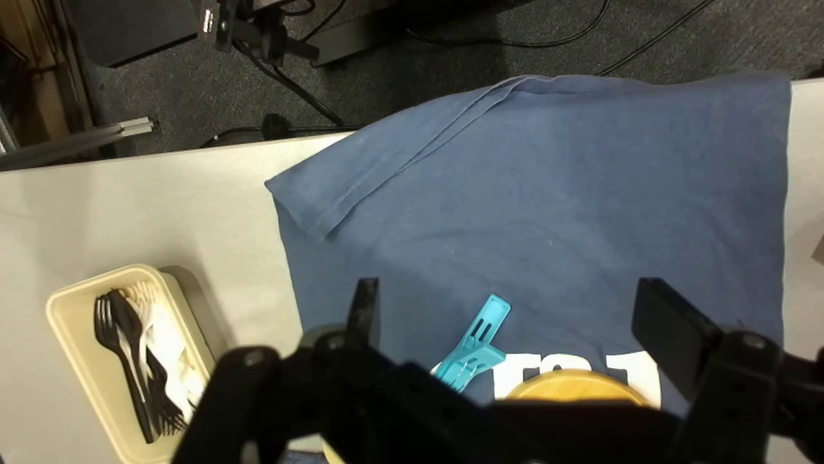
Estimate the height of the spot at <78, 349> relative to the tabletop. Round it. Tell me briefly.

Its height is 4 cm.

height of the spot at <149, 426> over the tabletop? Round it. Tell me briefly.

Its height is 2 cm.

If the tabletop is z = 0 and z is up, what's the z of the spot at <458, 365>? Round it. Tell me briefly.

It's 4 cm up.

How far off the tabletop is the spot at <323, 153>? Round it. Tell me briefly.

It's 2 cm up.

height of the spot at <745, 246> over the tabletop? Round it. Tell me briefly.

Its height is 0 cm.

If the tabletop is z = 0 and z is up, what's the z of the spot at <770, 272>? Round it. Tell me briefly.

Its height is 0 cm.

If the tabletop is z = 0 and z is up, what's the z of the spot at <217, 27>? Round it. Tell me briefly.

It's 3 cm up.

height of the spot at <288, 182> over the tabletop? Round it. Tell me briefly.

Its height is 3 cm.

